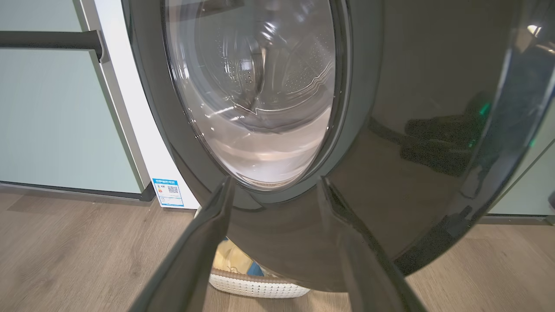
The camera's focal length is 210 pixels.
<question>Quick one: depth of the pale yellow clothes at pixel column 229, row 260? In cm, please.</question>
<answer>About 47.0 cm.</answer>
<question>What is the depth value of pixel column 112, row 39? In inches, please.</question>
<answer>About 14.1 in.</answer>
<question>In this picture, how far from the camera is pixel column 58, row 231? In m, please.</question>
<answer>About 0.587 m.</answer>
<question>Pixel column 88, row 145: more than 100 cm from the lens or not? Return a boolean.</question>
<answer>False</answer>
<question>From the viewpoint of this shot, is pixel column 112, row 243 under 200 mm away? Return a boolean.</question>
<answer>False</answer>
